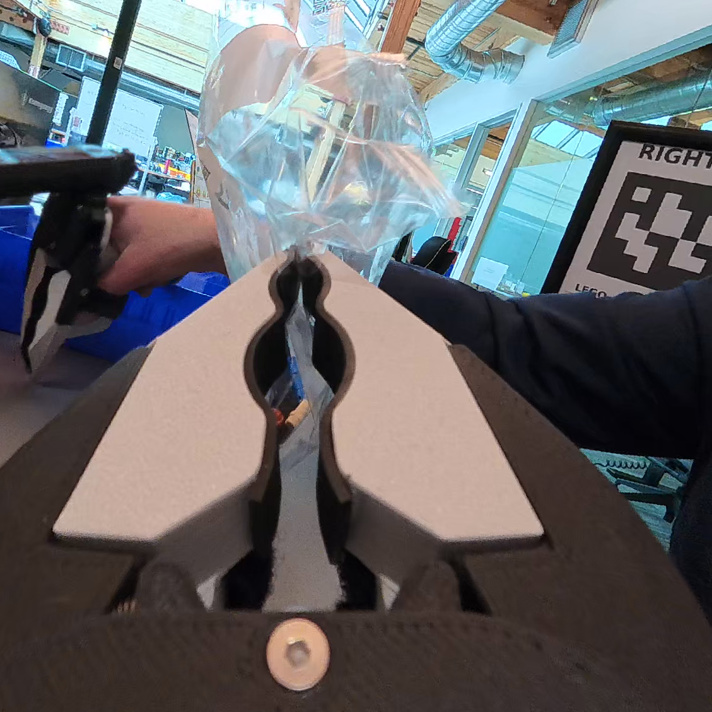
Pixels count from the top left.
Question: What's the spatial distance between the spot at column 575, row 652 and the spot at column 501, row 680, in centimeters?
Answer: 1.1 centimeters

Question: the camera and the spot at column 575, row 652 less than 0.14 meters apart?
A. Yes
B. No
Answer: A. Yes

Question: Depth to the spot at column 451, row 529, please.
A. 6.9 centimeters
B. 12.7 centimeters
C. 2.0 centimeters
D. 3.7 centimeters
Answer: A. 6.9 centimeters

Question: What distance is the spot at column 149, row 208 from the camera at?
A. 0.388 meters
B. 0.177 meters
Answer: A. 0.388 meters

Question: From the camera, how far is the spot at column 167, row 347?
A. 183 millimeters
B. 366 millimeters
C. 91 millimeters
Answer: C. 91 millimeters

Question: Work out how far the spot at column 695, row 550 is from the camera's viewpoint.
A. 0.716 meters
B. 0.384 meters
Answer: B. 0.384 meters

